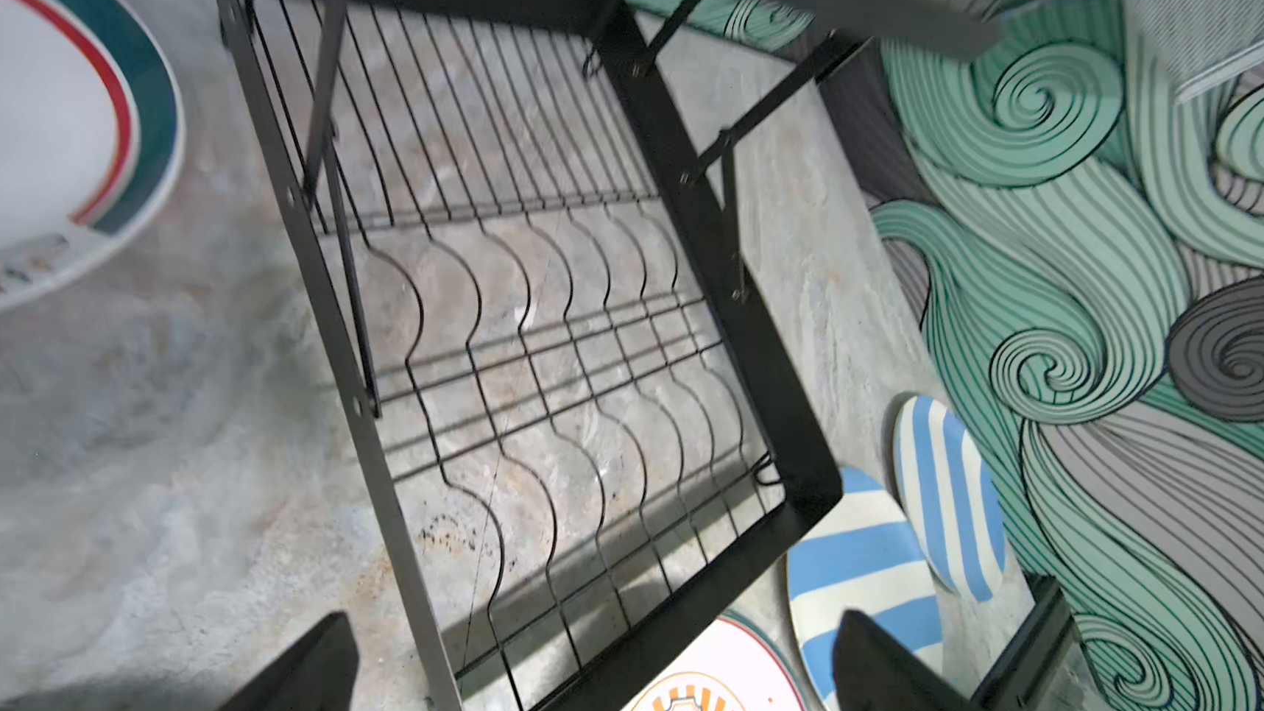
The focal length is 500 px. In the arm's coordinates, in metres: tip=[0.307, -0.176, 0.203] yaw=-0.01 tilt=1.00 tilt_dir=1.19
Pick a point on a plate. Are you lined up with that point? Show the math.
Plate: at (42, 101)
Going straight down, the gripper lands at: (425, 608)
Gap right in the image ≈ -0.194 m
Gap up in the image ≈ 0.198 m
Image right, in the arm's axes = (cos(yaw), sin(yaw)) = (cos(-0.01), sin(-0.01)) = (1.000, -0.010)
Image up, in the arm's axes = (-sin(yaw), cos(yaw)) = (0.010, 1.000)
Move = gap right · image right + gap up · image up = -0.194 · (1.000, -0.010) + 0.198 · (0.010, 1.000) = (-0.192, 0.200) m
Target = tip + move = (0.307, -0.176) + (-0.192, 0.200) = (0.115, 0.024) m
Length of the move = √((-0.192)² + 0.200²) = 0.277 m
Lined up (within 0.02 m)? 0.277 ≥ 0.02, so no
